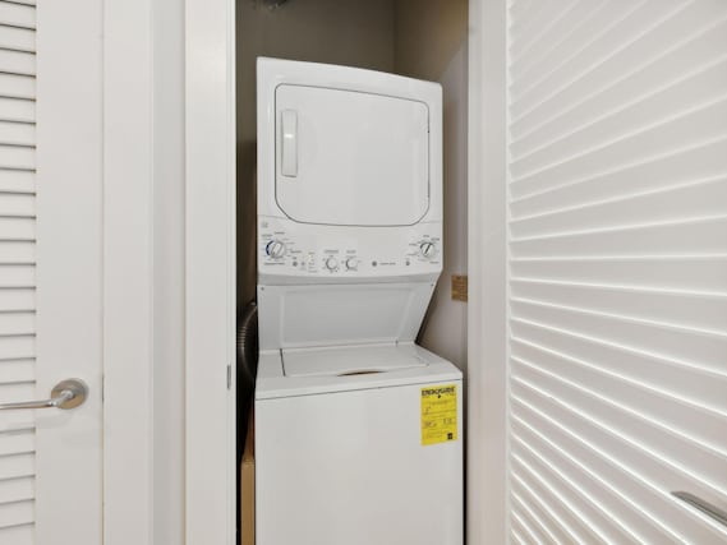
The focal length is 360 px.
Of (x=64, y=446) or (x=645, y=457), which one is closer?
(x=645, y=457)

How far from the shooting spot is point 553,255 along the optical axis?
2.81 ft

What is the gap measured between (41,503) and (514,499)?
1161 millimetres

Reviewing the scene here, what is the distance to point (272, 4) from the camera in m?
1.97

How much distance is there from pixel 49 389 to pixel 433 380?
3.32ft

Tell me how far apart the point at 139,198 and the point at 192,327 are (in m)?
0.32

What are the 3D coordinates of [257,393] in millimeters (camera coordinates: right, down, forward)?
(-310, 354, 1033)

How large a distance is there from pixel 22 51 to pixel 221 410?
906mm

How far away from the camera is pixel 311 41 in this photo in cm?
205

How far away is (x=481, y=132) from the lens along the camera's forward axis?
3.79ft

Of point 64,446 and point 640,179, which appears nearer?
point 640,179

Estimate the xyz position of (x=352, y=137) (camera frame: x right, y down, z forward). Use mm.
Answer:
(-41, -470, 1233)

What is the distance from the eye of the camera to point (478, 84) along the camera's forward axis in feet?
3.84

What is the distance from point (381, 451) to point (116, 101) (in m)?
1.17

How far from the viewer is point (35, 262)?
76cm

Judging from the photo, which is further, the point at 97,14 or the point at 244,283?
the point at 244,283

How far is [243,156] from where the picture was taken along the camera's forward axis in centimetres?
180

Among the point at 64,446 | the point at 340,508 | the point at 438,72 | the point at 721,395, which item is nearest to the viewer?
the point at 721,395

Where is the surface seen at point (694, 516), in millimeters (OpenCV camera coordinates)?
(521, 384, 570)

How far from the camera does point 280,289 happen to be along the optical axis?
1240 millimetres

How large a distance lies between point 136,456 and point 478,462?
0.99 meters

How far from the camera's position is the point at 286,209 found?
1173 mm

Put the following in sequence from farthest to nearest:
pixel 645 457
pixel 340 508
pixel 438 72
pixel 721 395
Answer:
pixel 438 72 → pixel 340 508 → pixel 645 457 → pixel 721 395
